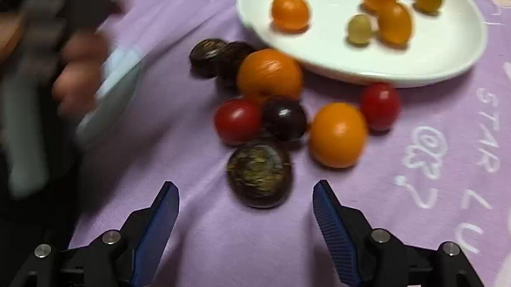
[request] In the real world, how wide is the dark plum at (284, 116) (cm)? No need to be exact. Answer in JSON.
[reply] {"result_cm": 3}
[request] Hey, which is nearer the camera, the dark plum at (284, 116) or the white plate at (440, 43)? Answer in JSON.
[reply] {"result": "dark plum"}
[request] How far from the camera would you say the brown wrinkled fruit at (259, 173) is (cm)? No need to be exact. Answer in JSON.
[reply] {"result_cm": 14}
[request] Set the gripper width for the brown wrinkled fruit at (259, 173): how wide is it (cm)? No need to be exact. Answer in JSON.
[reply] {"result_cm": 4}
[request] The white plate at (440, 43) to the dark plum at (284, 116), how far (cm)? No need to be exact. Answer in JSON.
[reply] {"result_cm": 18}
